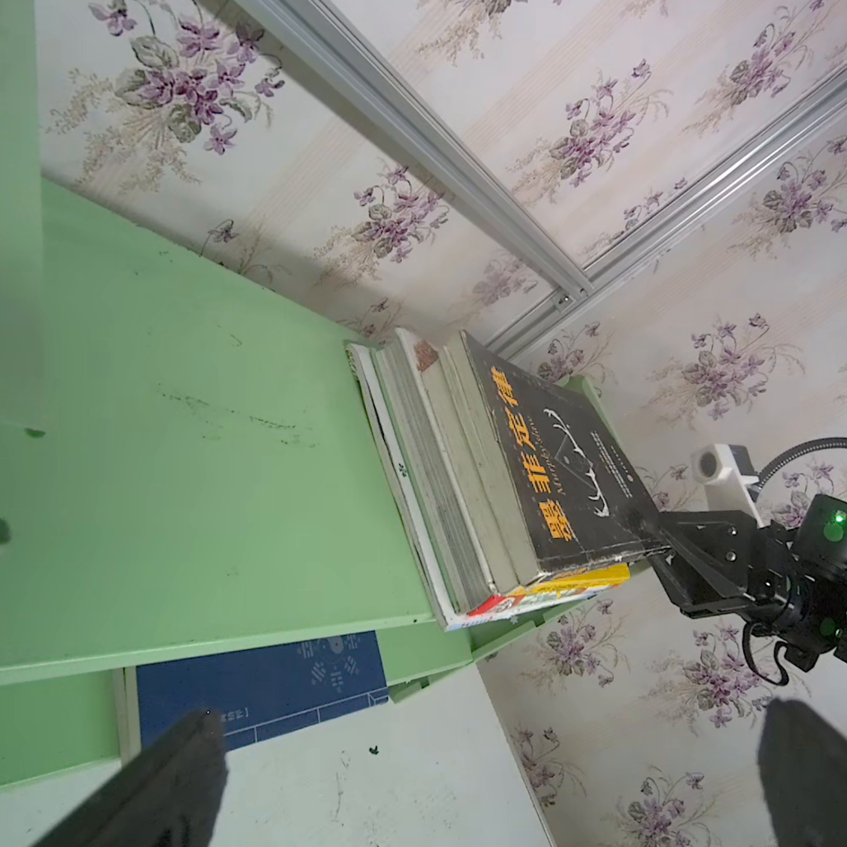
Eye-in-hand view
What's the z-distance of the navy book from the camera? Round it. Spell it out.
thirty-six centimetres

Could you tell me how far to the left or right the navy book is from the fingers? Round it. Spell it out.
fourteen centimetres to the left

